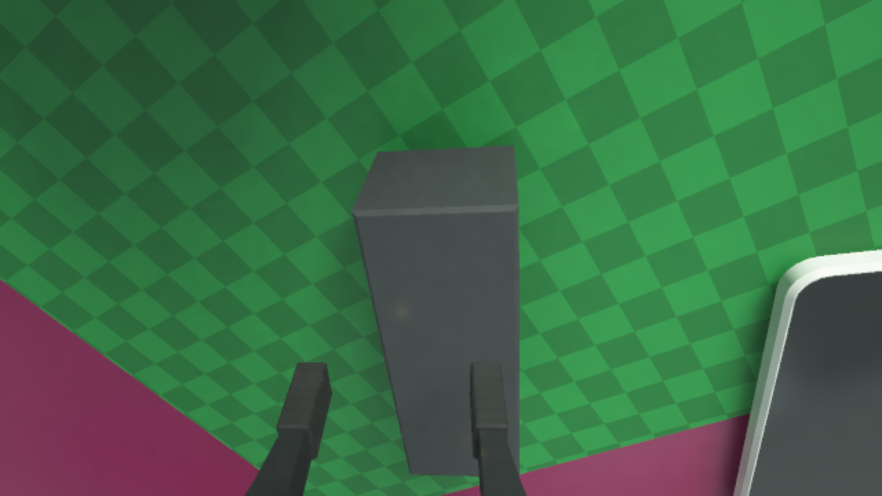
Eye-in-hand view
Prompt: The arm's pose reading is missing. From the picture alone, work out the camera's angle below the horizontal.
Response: 54 degrees

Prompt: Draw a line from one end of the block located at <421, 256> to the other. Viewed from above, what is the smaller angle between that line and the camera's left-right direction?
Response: 85 degrees

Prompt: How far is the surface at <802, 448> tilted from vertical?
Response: 90 degrees

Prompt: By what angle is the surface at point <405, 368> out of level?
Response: 0 degrees

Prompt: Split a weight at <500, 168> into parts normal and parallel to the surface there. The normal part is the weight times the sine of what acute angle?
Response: 0 degrees

